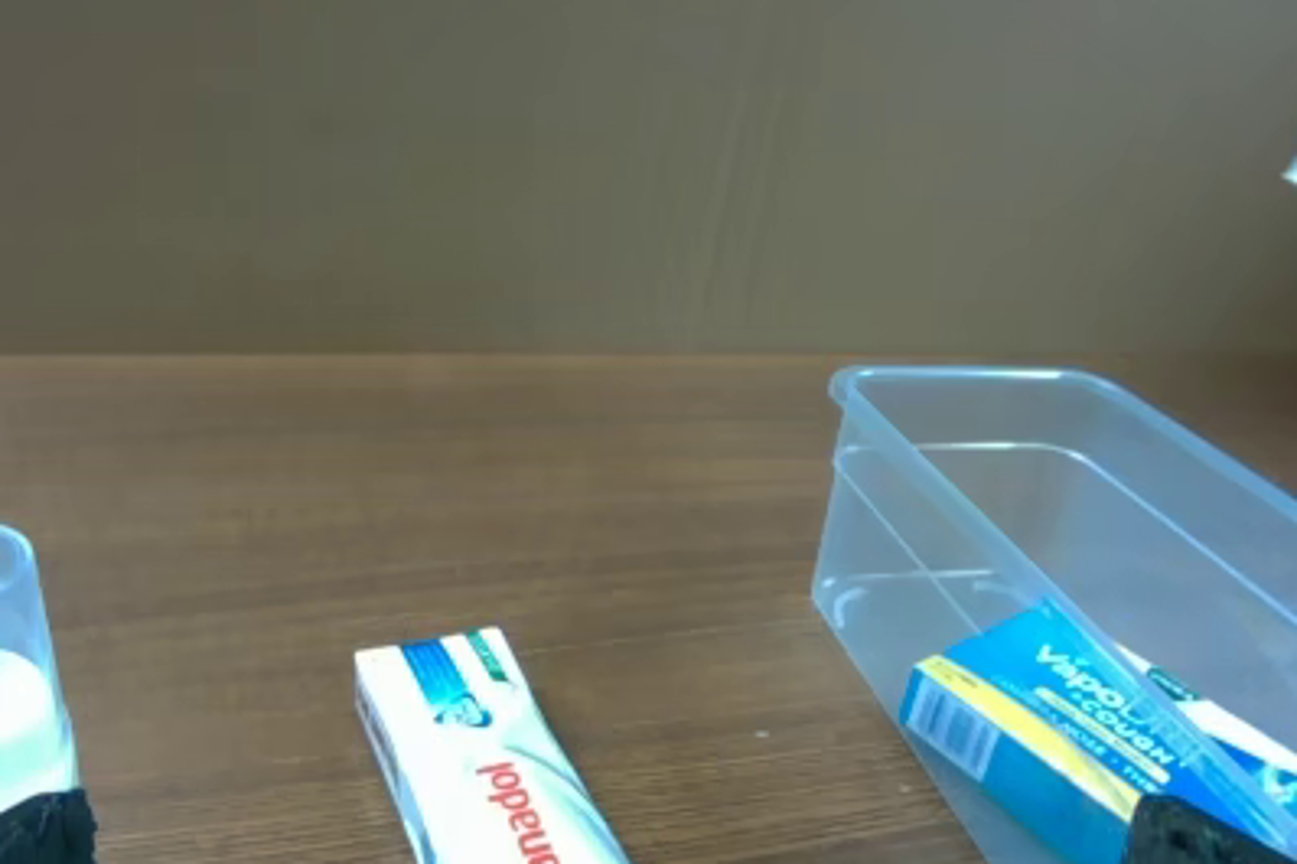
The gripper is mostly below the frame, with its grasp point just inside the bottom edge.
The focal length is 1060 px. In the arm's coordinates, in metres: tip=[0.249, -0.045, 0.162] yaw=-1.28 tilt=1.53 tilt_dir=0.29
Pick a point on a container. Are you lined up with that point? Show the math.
Container: pixel (1028, 490)
Spot straight below the gripper: below the picture
Gap right in the picture ~ 0.181 m
Gap up in the picture ~ 0.322 m
Picture right, in the arm's axes = (cos(yaw), sin(yaw)) = (cos(-1.28), sin(-1.28)) = (0.287, -0.958)
Picture up, in the arm's axes = (-sin(yaw), cos(yaw)) = (0.958, 0.287)
Move = gap right * picture right + gap up * picture up = 0.181 * (0.287, -0.958) + 0.322 * (0.958, 0.287) = (0.360, -0.081) m
Goal = tip + move = (0.249, -0.045) + (0.360, -0.081) = (0.609, -0.126) m
Distance to move = sqrt(0.360**2 + (-0.081)**2) = 0.369 m
Lined up (within 0.02 m)? 0.369 >= 0.02, so no
